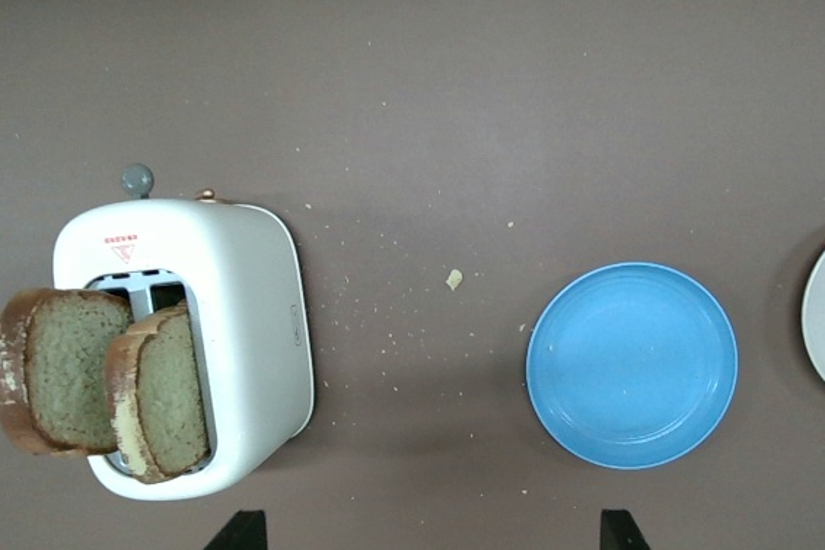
Q1. Which horizontal direction in the camera image points from the toaster at (214, 254) toward the bread at (56, 331): right or left?
A1. left

Q2. If the image's left-right axis were reversed, which side of the bread at (56, 331) would the toaster at (214, 254) be on: right or left?
A2. left

